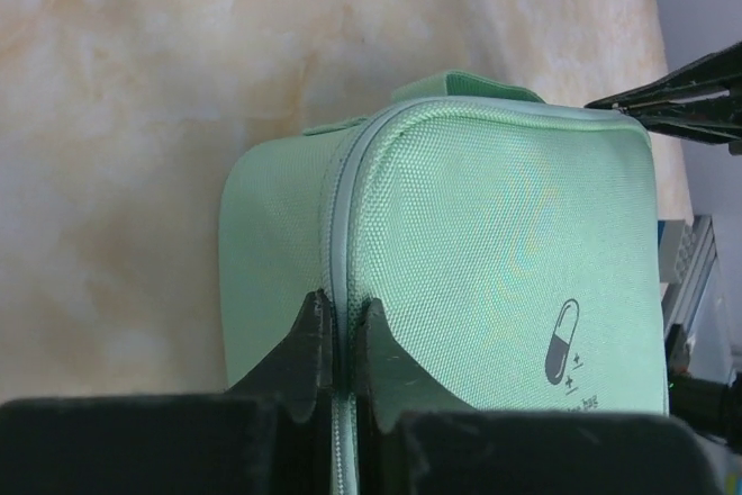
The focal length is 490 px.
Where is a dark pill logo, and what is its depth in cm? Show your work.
Position in the image: (557, 354)
Edge pixels: (550, 383), (572, 299)
Size in the image = √((572 - 550)² + (383 - 299)²) = 87 px
Real size ≈ 3.7 cm
Depth = focal length · real size / size in the image = 490 · 3.7 / 87 = 20.8 cm
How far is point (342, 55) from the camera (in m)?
0.244
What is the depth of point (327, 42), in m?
0.237
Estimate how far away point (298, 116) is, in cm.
22.8
